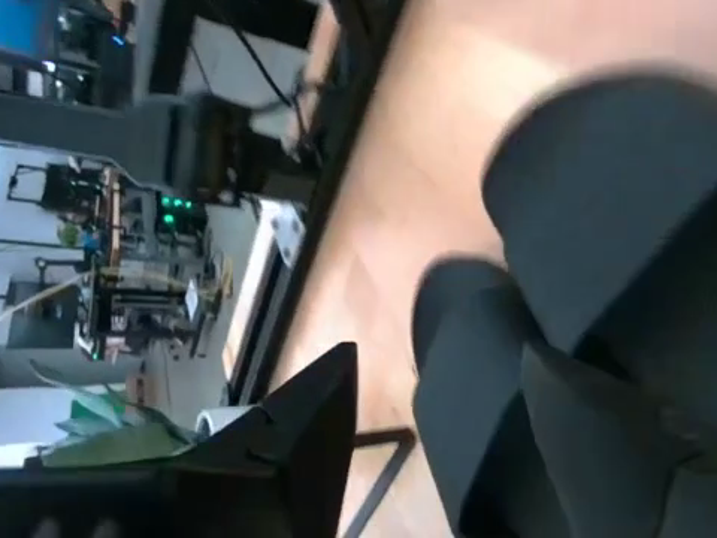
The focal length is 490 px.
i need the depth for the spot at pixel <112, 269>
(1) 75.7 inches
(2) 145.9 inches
(2) 145.9 inches
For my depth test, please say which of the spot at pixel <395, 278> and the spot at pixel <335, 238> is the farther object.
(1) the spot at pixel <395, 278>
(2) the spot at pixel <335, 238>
(2) the spot at pixel <335, 238>
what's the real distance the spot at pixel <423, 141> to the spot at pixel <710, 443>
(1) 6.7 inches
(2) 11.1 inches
(2) 11.1 inches
